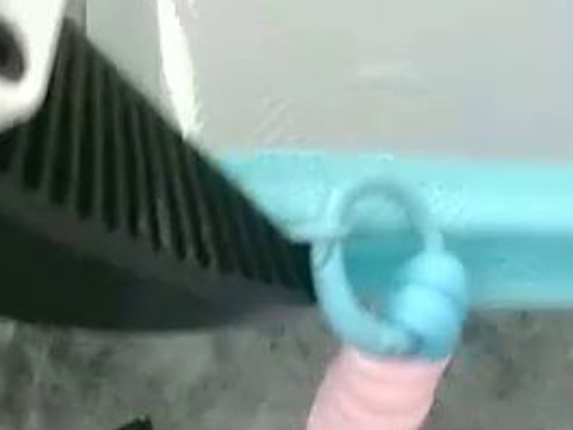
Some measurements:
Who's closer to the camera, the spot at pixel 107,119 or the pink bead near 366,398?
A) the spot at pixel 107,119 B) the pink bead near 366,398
A
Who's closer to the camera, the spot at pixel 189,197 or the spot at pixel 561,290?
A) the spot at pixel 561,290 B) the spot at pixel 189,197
B
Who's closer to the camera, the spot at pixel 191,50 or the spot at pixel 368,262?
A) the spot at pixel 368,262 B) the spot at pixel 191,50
A
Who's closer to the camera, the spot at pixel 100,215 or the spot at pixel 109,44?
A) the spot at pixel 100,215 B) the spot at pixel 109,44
A
